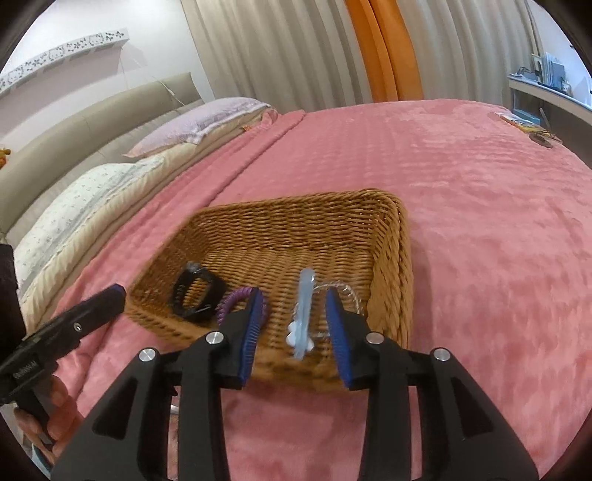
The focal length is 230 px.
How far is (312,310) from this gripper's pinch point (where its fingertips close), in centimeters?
7.4

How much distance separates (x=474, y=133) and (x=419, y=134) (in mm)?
172

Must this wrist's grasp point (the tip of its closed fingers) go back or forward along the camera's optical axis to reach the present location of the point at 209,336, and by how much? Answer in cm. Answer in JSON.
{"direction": "back", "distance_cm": 5.2}

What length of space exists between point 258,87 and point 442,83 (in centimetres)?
153.9

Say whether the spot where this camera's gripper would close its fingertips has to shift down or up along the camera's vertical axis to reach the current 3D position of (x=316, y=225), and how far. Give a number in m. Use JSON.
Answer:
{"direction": "up", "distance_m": 0.053}

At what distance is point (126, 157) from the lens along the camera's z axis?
2.697 feet

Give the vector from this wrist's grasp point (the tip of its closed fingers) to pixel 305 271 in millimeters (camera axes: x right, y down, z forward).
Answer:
(8, -11, 66)

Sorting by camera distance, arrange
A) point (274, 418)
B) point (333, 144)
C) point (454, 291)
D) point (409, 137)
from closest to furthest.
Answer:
point (274, 418)
point (454, 291)
point (409, 137)
point (333, 144)

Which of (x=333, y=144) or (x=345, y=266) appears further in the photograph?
(x=333, y=144)

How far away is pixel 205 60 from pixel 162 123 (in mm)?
1093

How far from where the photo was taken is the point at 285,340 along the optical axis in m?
0.181

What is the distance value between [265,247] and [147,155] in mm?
842

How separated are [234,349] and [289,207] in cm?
20.3

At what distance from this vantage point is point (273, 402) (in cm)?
14.7

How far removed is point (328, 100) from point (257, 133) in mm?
1003

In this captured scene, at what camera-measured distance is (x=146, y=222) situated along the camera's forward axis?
0.489 m

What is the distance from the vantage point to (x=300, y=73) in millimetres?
1468

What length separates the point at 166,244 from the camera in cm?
27.4

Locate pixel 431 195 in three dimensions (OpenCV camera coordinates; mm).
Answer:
(194, -64, 278)

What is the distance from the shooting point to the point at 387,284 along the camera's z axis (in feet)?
0.485

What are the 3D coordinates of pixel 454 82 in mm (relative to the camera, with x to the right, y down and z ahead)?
(1238, -1226, 1104)

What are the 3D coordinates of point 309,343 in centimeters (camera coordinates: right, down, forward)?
(1.2, 8.2, 16.8)

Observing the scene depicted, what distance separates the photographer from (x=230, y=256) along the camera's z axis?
0.979 ft

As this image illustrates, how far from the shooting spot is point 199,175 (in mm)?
650

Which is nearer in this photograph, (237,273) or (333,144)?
(237,273)

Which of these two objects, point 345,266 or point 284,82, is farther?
point 284,82

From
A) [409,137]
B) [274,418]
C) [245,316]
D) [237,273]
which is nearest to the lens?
[245,316]
